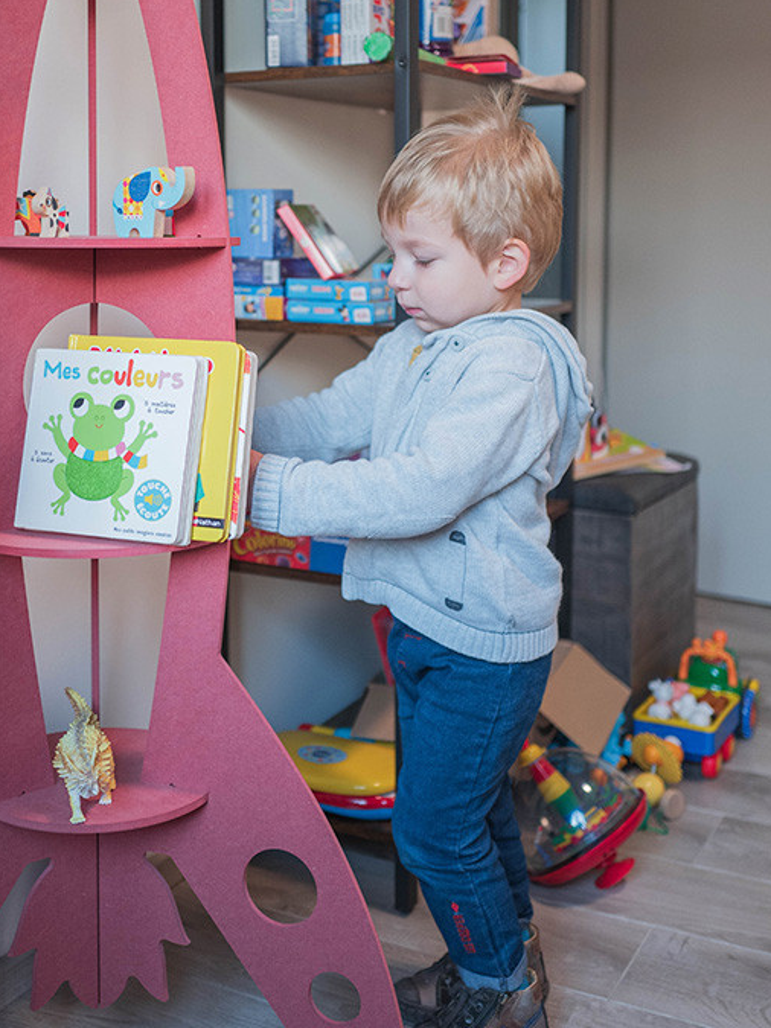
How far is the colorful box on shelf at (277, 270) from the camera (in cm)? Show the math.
Edge pixels: (233, 272), (317, 272)
Actual span ≈ 12.2 cm
Span in the image = 317 - 233 = 84 px
Focal length ≈ 1340 px
Depth = focal length * actual span / span in the image = 1340 * 12.2 / 84 = 194.6 cm
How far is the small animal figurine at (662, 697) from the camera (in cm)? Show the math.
Edge pixels: (661, 680), (659, 718)
Actual span ≈ 7.1 cm
Span in the image = sqrt((661 - 659)^2 + (718 - 680)^2) = 38 px
Depth = focal length * actual span / span in the image = 1340 * 7.1 / 38 = 250.4 cm
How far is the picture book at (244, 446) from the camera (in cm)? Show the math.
Edge pixels: (254, 352), (236, 539)
Actual span ≈ 19.3 cm
Span in the image = sqrt((254 - 236)^2 + (539 - 352)^2) = 188 px
Depth = focal length * actual span / span in the image = 1340 * 19.3 / 188 = 137.6 cm
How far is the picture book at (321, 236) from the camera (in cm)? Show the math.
Edge pixels: (293, 203), (344, 277)
Actual span ≈ 13.0 cm
Span in the image = sqrt((344 - 293)^2 + (277 - 203)^2) = 90 px
Depth = focal length * actual span / span in the image = 1340 * 13.0 / 90 = 193.6 cm
